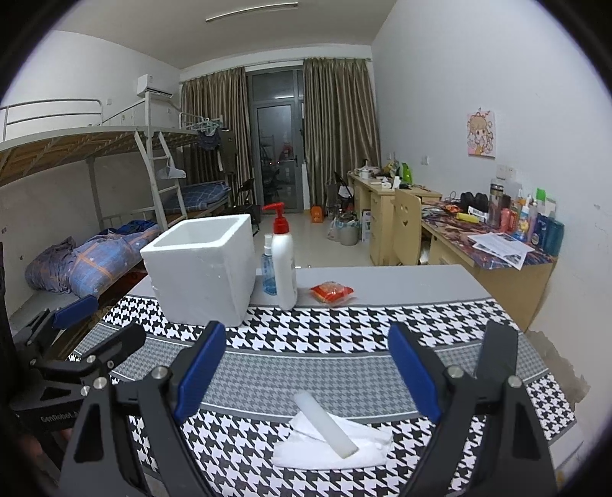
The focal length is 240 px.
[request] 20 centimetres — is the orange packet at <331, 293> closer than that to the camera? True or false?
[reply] False.
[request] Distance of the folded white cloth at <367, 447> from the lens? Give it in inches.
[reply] About 7.3 inches.
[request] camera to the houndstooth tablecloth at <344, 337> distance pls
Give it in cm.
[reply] About 36.6 centimetres.
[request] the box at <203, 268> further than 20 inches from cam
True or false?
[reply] False.
